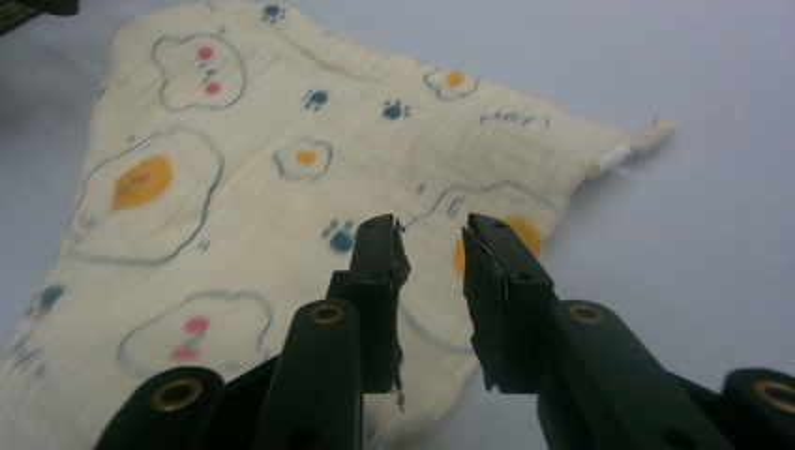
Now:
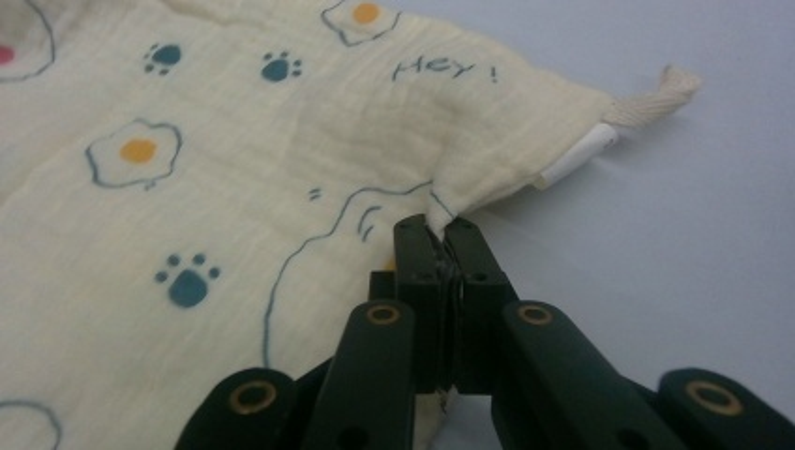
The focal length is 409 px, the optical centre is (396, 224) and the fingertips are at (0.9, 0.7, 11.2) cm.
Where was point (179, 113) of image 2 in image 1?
[329, 135]
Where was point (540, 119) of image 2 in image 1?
[575, 146]
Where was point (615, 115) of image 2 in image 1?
[628, 140]
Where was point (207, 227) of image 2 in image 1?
[352, 206]
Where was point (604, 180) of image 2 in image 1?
[621, 184]
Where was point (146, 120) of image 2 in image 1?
[308, 138]
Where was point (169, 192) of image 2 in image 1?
[327, 183]
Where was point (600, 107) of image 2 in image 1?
[615, 137]
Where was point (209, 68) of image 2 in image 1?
[347, 108]
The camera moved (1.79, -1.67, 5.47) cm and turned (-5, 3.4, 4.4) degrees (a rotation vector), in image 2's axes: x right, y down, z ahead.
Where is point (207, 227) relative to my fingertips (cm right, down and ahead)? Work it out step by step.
Same point in image 1: (352, 206)
Lens distortion: small
Without the rotation = (352, 206) rotated by (5, -3.4, -4.4) degrees = (324, 174)
Shift in x = 324 - 207 = 117 px
Pixels from centre = 324 - 396 = -72 px
Depth = (focal length · move right - pixels from centre · move ahead) / shift = (409 · 1.79 - (-72) · 5.47) / 117 = (732.11 - (-393.84)) / 117 = 1125.95 / 117 = 9.6 cm
Right of the camera = (x - centre x) · depth / focal length = (207 - 396) · 9.6 / 409 = -4.4 cm
Down from the camera = (y - centre y) · depth / focal length = (227 - 224) · 9.6 / 409 = 0.1 cm
From the fingertips = (right, down, depth) - fingertips = (-4.4, 0.1, 9.6) - (0.9, 0.7, 11.2) = (-5.3, -0.6, -1.6) cm
Between the fingers? no
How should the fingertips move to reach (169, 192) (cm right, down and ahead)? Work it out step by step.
Same point in image 1: (327, 183)
Lens distortion: small
Without the rotation = (327, 183) rotated by (5, -3.4, -4.4) degrees = (296, 152)
Shift in x = 296 - 169 = 127 px
Pixels from centre = 296 - 396 = -100 px
Depth = (focal length · move right - pixels from centre · move ahead) / shift = (409 · 1.79 - (-100) · 5.47) / 127 = (732.11 - (-547)) / 127 = 1279.11 / 127 = 10.1 cm
Right of the camera = (x - centre x) · depth / focal length = (169 - 396) · 10.1 / 409 = -5.6 cm
Down from the camera = (y - centre y) · depth / focal length = (192 - 224) · 10.1 / 409 = -0.8 cm
From the fingertips = (right, down, depth) - fingertips = (-5.6, -0.8, 10.1) - (0.9, 0.7, 11.2) = (-6.5, -1.5, -1.1) cm
Between the fingers? no
